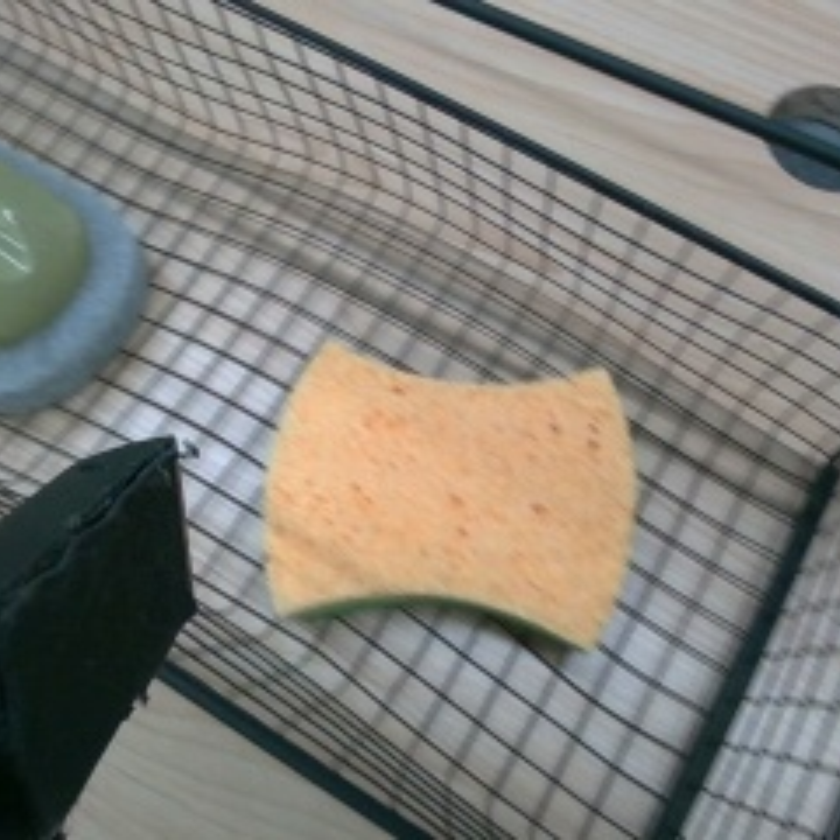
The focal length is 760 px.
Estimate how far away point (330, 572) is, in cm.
21.2
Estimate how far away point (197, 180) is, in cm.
27.4
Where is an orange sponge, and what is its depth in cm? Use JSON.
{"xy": [453, 491], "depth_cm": 22.1}
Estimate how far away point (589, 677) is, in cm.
21.6
